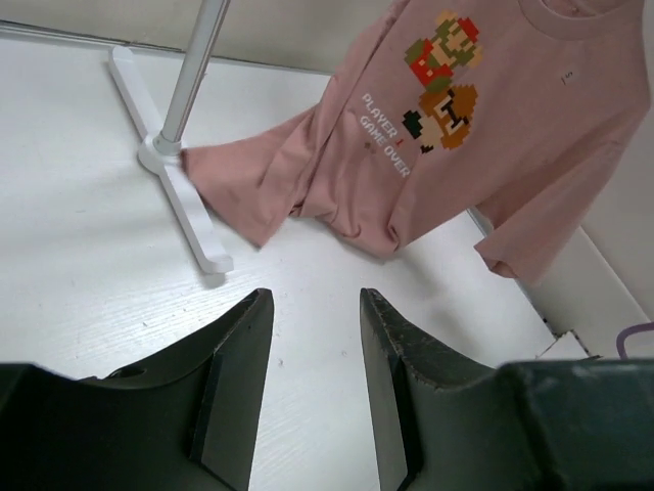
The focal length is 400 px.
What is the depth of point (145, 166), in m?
0.497
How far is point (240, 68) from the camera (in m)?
0.711
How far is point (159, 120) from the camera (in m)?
0.531
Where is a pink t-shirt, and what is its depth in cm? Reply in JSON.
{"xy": [503, 107], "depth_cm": 50.0}
